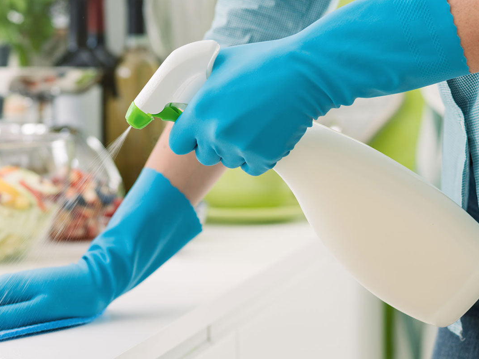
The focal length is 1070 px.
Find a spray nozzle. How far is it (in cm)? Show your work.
Location: (173, 84)
Endpoints: (132, 126), (215, 42)
Span in the image = √((215 − 132)² + (126 − 42)²) = 118 px
Real span ≈ 8.5 cm
Distance = focal length × real span ÷ span in the image = 1070 × 8.5 ÷ 118 = 77.1 cm
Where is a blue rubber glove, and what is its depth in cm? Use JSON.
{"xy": [98, 267], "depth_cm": 91.7}
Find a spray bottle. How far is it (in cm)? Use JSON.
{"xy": [359, 206], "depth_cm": 80.9}
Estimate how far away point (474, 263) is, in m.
0.81
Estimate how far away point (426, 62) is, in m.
0.74
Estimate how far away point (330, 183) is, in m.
0.81
